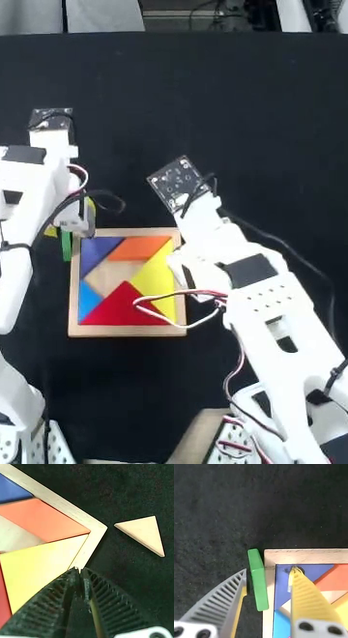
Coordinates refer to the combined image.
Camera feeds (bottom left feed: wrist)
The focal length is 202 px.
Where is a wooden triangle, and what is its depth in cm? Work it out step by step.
Pixel: (142, 534)
Edge pixels: (138, 541), (155, 517)
Size in the image = √((155 − 138)² + (541 − 517)²) = 29 px
True size ≈ 2.5 cm
Distance = focal length × true size ÷ size in the image = 202 × 2.5 ÷ 29 = 17.4 cm
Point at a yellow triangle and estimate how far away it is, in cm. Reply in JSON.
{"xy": [40, 567], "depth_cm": 15.6}
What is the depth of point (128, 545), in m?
0.173
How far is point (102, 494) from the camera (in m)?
0.172
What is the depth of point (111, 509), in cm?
17.3
